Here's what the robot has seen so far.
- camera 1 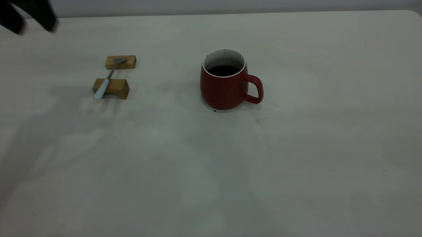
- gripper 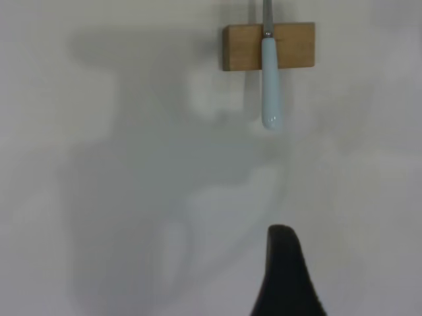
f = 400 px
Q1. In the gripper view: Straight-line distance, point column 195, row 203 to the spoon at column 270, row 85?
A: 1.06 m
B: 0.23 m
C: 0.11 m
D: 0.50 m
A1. C

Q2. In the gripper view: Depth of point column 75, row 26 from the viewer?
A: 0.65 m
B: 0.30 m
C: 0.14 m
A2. B

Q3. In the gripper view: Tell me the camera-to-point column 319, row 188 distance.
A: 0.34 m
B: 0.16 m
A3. A

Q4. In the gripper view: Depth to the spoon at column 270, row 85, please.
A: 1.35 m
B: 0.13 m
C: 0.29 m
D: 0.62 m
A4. C

